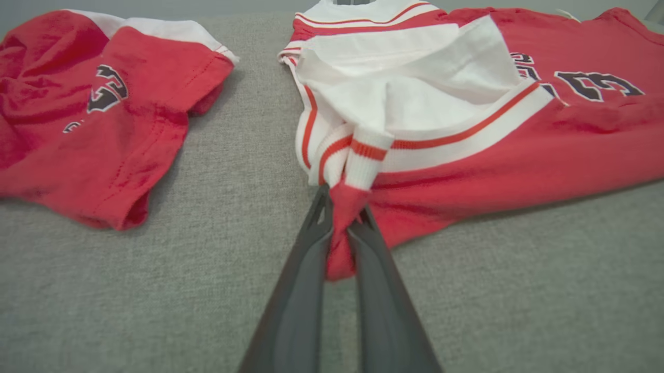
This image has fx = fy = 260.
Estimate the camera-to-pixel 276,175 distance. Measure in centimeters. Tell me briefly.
Roughly 14 centimetres from the viewpoint.
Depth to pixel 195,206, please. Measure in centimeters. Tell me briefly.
It's about 13 centimetres away.
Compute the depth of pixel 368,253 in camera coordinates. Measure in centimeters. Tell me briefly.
I'd estimate 7 centimetres.
